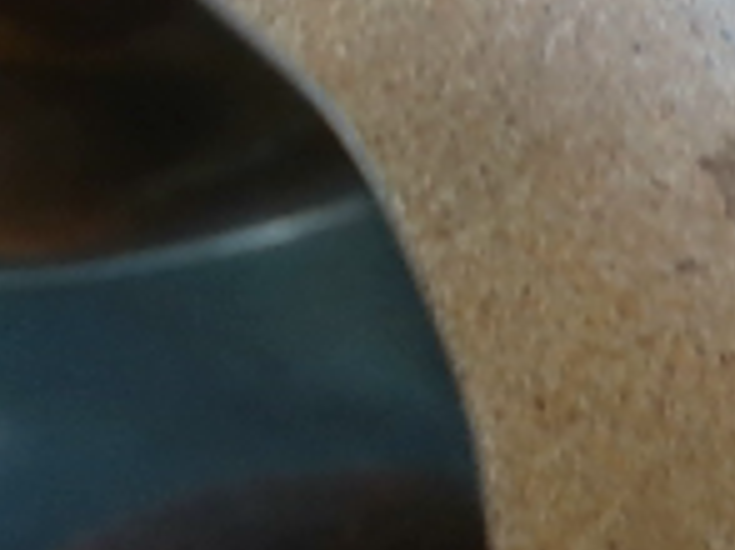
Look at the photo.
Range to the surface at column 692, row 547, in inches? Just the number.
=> 8.5
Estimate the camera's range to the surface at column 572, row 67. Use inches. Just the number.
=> 8.6
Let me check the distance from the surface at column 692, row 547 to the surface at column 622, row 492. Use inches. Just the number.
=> 0.5
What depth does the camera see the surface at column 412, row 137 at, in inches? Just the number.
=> 8.6
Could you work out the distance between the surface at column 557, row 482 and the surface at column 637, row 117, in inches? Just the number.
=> 2.0
